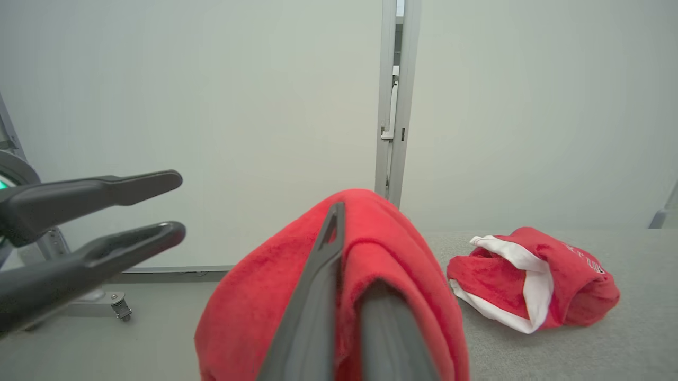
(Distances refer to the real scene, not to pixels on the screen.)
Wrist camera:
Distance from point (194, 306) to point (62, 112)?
24.4 in
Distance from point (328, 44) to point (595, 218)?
38.6 in
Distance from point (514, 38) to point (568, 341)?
25.8 in
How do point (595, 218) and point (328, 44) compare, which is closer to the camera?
point (328, 44)
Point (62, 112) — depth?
24.3 in
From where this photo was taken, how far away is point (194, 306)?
30.0 in
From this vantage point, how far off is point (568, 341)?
10.3 in
